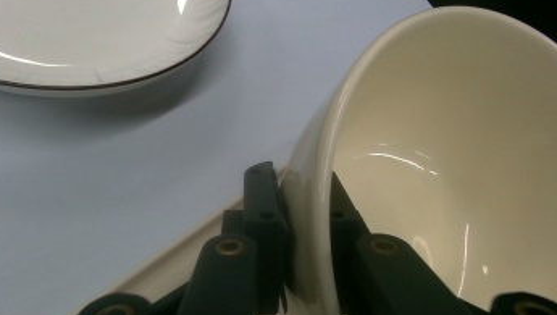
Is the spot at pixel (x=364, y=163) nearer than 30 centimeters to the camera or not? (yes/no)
Yes.

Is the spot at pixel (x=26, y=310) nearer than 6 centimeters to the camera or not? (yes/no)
No.

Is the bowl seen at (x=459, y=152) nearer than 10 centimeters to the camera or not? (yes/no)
No.

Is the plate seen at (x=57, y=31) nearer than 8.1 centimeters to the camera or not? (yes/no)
No.

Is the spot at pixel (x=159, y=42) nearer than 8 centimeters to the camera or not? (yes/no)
No.

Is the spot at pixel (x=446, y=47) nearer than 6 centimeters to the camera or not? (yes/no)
No.

